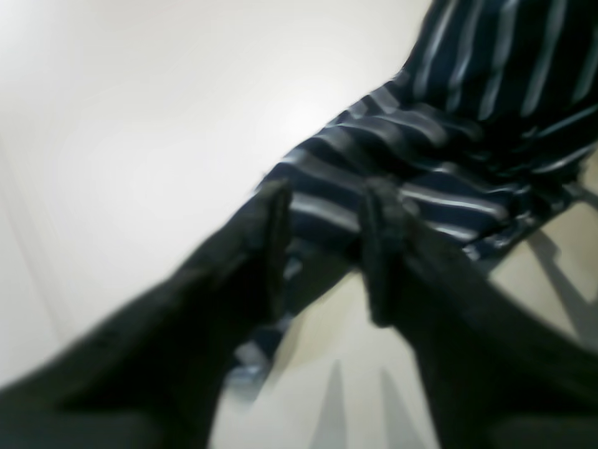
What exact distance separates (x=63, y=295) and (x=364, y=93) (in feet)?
0.847

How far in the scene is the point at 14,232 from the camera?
0.220m

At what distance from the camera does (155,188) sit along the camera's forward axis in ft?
0.785

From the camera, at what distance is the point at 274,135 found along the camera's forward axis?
264 millimetres

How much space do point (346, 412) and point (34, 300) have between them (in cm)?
19.2

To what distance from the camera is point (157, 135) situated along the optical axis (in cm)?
25.3

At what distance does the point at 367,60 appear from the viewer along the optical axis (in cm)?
30.1

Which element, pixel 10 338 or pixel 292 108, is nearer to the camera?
pixel 10 338

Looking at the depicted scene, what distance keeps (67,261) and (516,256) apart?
30.8 cm

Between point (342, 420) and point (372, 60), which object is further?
point (372, 60)

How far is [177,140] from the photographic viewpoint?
0.254 meters

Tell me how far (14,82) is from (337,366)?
29.7cm

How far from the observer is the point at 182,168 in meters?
0.247

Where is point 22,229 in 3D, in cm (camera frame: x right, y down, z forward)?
(-16.9, 0.3, 22.2)

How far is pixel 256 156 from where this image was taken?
25.6 centimetres

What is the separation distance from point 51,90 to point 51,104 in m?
0.012

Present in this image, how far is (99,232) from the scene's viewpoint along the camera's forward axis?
22.5 centimetres

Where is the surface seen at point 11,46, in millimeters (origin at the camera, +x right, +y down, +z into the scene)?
(-210, -131, 266)

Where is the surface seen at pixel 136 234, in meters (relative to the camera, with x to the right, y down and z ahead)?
(-0.103, 0.007, 0.227)

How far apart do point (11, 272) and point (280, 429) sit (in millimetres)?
181

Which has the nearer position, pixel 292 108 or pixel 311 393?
pixel 311 393
